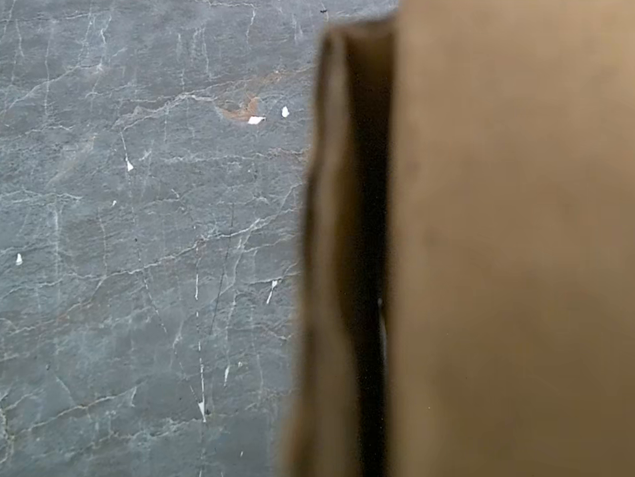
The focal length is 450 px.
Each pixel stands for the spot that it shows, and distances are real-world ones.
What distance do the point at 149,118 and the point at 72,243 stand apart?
60 mm

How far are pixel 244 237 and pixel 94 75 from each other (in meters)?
0.12

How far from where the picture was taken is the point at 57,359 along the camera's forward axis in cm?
19.6

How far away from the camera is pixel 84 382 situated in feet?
0.63

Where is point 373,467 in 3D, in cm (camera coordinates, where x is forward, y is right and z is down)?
(8.0, 1.0, 3.4)

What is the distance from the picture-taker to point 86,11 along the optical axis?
250mm

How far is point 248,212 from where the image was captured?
200 millimetres

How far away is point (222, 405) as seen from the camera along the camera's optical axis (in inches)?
7.11

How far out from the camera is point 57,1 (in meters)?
0.26

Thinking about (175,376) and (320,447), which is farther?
(175,376)

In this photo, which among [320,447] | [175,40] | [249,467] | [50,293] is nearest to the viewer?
[320,447]

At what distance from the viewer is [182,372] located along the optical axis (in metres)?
0.19

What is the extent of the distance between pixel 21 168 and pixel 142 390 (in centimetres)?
11.5

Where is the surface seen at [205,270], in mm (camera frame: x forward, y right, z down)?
(196, -43, 10)

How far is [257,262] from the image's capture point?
19.3cm

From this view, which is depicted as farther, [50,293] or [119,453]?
[50,293]

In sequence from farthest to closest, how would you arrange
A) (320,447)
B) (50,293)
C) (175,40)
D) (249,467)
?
(175,40)
(50,293)
(249,467)
(320,447)

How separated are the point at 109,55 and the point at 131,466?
17.5cm

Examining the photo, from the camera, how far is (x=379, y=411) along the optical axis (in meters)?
0.09

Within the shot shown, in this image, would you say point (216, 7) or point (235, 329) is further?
point (216, 7)

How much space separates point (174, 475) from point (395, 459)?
115mm

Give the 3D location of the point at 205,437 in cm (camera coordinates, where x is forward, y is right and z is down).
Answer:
(17.9, -3.7, 6.2)
